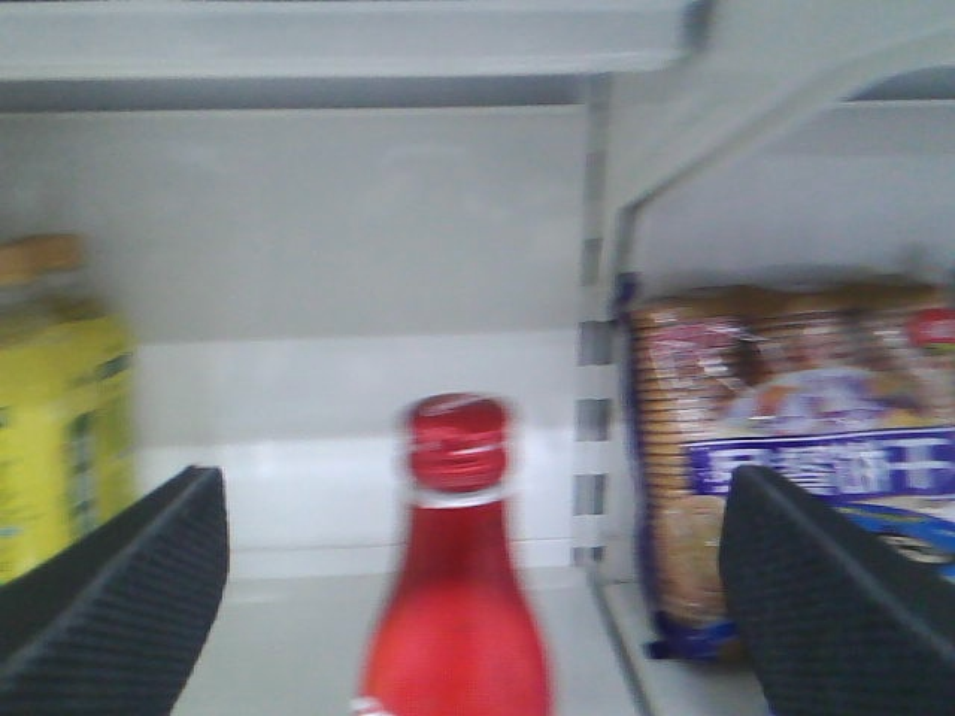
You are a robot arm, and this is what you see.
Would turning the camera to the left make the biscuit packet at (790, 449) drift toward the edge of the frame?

yes

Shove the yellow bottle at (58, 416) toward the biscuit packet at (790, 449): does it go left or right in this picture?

right

